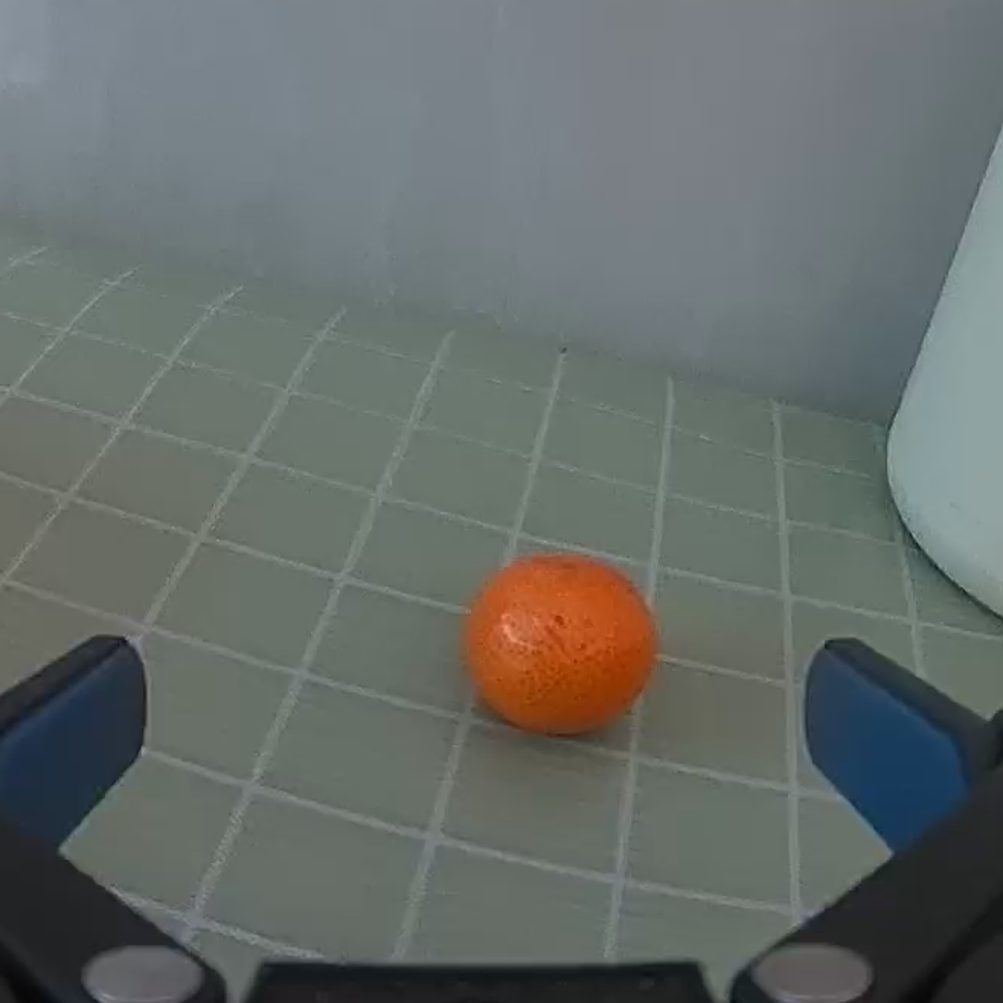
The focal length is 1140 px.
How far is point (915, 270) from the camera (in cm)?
38.7
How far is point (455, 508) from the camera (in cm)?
30.7
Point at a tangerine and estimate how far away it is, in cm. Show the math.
Location: (563, 637)
Edges: (464, 644), (656, 644)
Apparent size = 656 - 464 = 192 px
True size ≈ 4.0 cm
Depth = focal length * true size / apparent size = 1140 * 4.0 / 192 = 23.8 cm
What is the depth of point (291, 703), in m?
0.239
